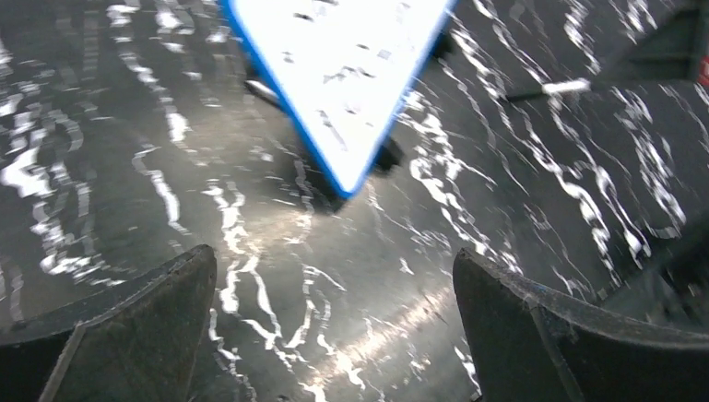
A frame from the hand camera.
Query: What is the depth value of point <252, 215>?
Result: 13.7 inches
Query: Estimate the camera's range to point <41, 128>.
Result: 12.7 inches
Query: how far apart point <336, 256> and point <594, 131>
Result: 13.4 inches
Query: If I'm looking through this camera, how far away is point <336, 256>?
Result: 14.1 inches
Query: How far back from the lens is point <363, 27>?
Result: 11.5 inches
